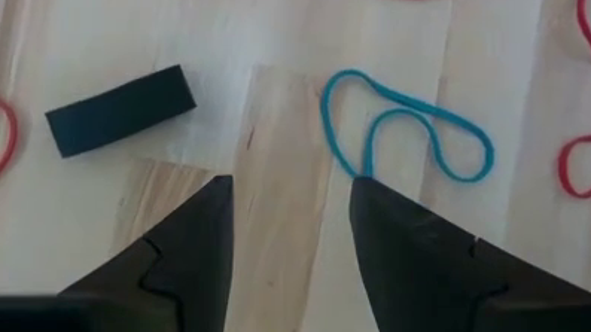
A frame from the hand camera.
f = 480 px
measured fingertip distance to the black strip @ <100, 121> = 10.0 cm.
